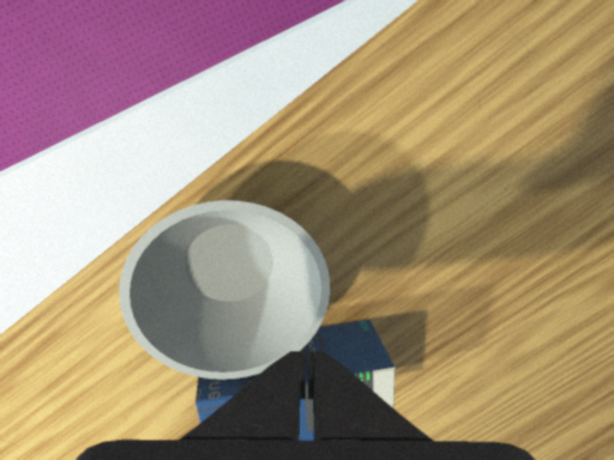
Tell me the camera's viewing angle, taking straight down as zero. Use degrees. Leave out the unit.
25
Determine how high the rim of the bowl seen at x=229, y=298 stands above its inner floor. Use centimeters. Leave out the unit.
3
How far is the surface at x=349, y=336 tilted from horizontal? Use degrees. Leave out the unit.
90
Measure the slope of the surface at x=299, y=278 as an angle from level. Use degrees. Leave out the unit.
58
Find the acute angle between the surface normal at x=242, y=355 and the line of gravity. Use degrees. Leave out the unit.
65
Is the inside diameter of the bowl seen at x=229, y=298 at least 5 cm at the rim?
yes
